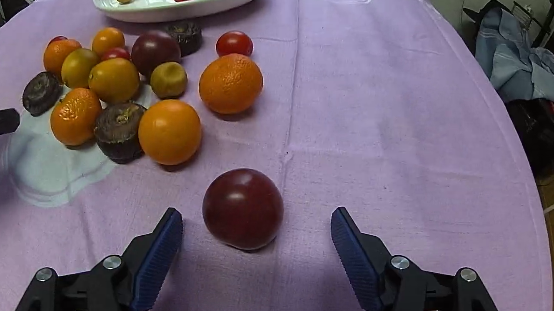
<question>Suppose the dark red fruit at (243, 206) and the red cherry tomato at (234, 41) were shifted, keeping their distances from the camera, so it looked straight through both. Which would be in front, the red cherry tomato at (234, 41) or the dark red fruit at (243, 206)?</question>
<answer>The dark red fruit</answer>
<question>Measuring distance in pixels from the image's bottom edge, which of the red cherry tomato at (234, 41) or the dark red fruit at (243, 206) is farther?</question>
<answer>The red cherry tomato</answer>
